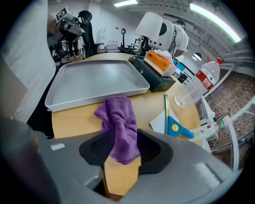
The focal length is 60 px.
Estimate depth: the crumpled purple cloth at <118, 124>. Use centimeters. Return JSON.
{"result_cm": 11.9}
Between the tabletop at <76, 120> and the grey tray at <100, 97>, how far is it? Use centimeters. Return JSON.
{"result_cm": 9.4}
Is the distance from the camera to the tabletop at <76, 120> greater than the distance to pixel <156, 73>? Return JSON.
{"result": false}
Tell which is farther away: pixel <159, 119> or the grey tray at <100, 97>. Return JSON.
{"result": "pixel <159, 119>"}
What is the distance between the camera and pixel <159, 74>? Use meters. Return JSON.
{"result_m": 0.253}
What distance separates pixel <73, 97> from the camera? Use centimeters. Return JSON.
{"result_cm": 15.3}
